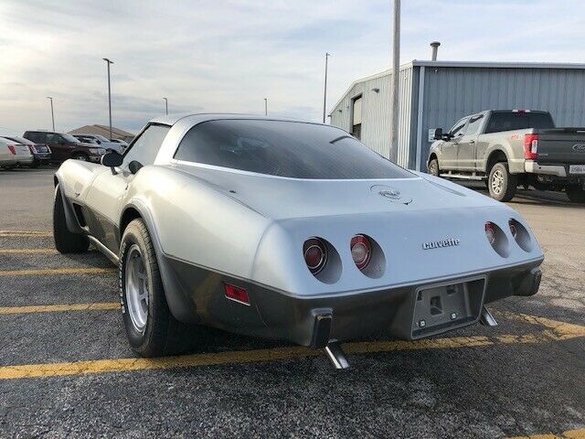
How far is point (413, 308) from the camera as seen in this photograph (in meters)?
2.12

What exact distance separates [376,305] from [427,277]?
0.27m

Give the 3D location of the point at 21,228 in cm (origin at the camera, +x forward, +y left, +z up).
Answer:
(674, 367, -12)

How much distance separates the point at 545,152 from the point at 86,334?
8.71m

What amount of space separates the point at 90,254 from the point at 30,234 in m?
1.69

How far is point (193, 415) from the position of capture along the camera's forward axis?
2188 millimetres

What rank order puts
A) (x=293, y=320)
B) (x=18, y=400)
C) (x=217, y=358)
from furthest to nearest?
(x=217, y=358) → (x=18, y=400) → (x=293, y=320)

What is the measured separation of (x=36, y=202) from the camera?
31.5 feet

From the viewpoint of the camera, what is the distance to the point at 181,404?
2.28 m

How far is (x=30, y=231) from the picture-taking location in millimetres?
6453

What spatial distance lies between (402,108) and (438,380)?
648 inches

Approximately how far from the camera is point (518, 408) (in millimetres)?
2338

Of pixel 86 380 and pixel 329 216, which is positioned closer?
pixel 329 216

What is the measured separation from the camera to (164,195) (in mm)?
2600

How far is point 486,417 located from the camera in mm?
2250

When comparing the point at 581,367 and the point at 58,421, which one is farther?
the point at 581,367

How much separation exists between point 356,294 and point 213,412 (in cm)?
87

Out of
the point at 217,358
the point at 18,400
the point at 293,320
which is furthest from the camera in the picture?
the point at 217,358

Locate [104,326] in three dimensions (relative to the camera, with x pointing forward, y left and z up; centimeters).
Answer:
(323, 122, -69)

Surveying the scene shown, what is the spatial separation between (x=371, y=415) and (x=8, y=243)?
502cm

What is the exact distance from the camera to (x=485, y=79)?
17188mm

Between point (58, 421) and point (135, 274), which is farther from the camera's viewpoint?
point (135, 274)

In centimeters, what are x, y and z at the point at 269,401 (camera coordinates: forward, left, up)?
(233, 11, -85)
